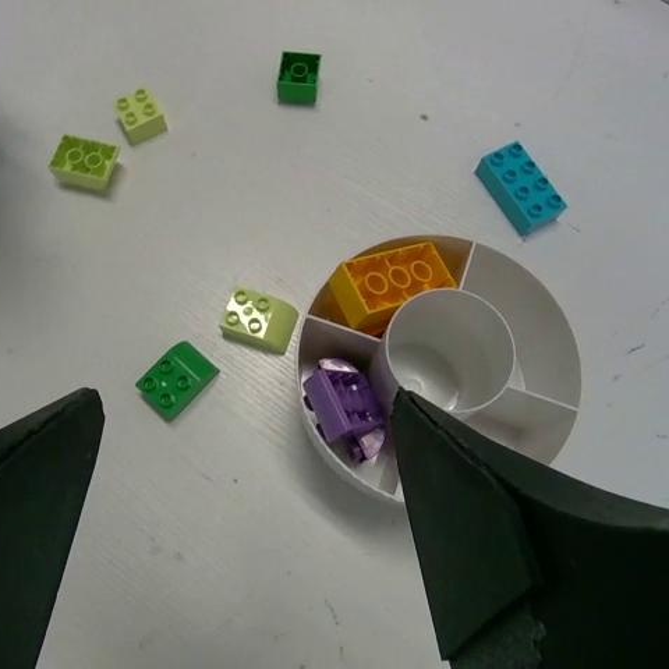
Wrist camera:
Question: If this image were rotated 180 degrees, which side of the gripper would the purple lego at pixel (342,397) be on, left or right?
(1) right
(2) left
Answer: 2

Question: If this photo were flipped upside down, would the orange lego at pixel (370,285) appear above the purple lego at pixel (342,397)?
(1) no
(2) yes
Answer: 1

